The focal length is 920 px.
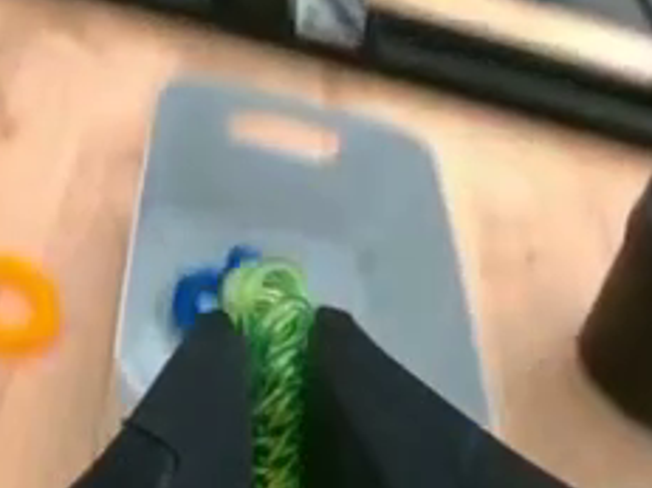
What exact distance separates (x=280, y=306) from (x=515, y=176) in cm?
52.4

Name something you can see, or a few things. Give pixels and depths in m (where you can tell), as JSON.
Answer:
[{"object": "blue keychain", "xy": [201, 294]}, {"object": "grey tray", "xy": [399, 218], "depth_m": 0.463}]

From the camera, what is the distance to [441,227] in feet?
1.392

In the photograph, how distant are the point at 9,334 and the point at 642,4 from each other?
307.9 centimetres

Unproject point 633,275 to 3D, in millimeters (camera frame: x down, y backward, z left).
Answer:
(14, -459, -142)

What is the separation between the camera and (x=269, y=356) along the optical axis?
9.4 cm

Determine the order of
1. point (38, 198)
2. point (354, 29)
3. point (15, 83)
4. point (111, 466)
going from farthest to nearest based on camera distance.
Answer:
point (354, 29) → point (15, 83) → point (38, 198) → point (111, 466)

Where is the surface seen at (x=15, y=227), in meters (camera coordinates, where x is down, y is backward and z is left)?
(-0.008, -0.426, 0.151)

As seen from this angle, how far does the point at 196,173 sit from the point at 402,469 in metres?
0.402

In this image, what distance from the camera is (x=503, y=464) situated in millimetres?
72

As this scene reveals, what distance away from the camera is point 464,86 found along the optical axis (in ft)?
2.122

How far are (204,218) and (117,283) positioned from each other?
67 mm

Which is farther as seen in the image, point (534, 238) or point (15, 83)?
point (534, 238)

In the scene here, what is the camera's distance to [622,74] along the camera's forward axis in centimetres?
72.8

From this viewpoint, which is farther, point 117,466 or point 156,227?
point 156,227

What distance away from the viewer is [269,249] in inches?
18.76

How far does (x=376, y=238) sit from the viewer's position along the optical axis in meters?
0.480

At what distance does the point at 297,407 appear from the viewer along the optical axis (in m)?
0.093
